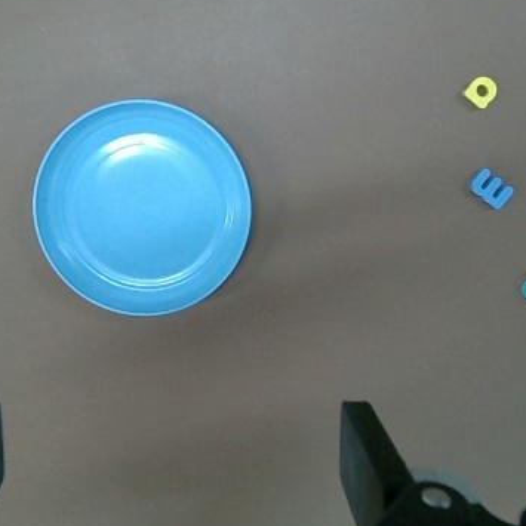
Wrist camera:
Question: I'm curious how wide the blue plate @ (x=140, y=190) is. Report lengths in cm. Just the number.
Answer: 19.7

